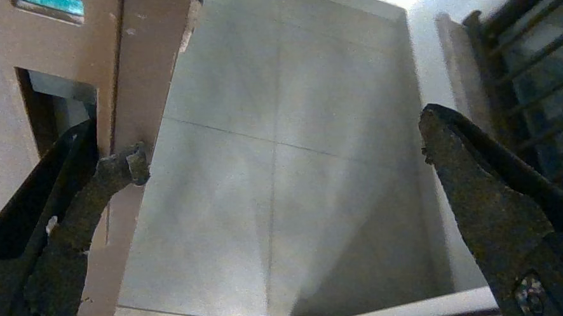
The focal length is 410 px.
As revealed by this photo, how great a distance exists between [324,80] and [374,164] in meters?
0.370

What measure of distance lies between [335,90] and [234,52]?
1.337 ft

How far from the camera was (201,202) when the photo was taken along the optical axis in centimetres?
122.7

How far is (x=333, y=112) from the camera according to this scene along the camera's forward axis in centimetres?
153.0

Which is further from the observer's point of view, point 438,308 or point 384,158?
point 384,158

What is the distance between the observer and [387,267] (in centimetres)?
136.8

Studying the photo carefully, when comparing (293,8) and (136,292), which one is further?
(293,8)

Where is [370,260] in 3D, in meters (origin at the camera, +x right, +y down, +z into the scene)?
(0.279, 0.325, 1.356)

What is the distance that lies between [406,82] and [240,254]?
39.10 inches

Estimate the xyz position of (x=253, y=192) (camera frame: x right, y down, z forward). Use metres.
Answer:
(-0.093, 0.108, 1.300)

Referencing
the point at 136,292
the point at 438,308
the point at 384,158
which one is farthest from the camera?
the point at 384,158

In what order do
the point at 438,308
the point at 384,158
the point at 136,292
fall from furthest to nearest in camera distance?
the point at 384,158, the point at 136,292, the point at 438,308

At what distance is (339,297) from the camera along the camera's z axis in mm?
1278

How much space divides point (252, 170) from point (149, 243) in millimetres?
396

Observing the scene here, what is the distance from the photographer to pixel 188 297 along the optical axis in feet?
3.708

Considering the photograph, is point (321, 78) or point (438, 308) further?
point (321, 78)

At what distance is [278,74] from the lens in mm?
1515

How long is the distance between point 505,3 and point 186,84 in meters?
1.136

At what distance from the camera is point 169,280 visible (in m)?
1.127

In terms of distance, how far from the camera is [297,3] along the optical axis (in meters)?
1.694

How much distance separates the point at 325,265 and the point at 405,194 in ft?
1.345

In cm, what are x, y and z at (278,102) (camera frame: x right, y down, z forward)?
(-1.4, -20.0, 146.4)

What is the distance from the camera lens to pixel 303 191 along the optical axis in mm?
1365
